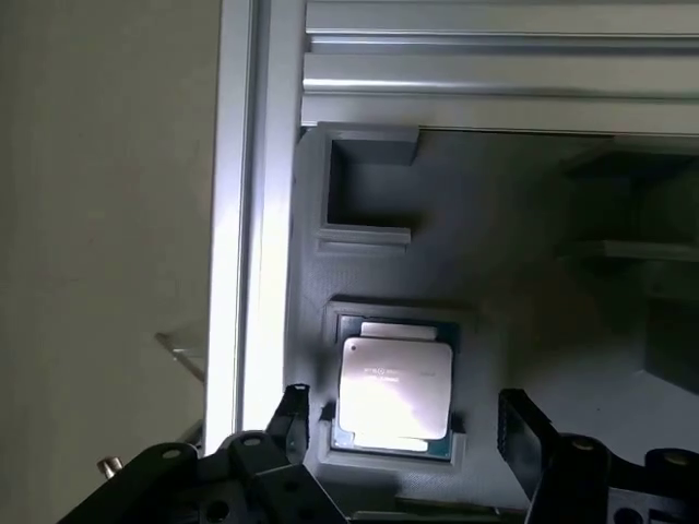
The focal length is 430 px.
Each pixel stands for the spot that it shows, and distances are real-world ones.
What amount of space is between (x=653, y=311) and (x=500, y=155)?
84 mm

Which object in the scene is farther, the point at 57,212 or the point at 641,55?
the point at 57,212

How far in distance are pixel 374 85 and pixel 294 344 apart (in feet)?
0.37

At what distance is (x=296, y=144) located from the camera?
0.18 meters

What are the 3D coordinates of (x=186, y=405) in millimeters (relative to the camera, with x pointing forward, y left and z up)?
(1008, 383, -327)

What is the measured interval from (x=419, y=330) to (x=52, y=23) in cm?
129.6

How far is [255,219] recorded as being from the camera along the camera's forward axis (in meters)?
0.19

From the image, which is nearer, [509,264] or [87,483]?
[509,264]

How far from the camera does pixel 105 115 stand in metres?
1.02

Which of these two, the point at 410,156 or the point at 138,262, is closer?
the point at 410,156

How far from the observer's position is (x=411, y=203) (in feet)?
0.56

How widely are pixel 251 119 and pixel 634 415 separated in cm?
19.8

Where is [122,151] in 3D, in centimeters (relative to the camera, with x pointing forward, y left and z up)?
(101.7, 53.9, 27.6)

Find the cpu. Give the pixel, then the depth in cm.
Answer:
(392, 391), 16.0 cm

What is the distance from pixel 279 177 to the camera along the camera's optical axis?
18.2 cm

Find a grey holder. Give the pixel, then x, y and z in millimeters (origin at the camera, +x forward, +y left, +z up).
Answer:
(460, 450), at (163, -42, -70)

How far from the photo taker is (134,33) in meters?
1.01

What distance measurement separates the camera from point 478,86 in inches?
6.86

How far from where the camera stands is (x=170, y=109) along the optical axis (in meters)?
1.01
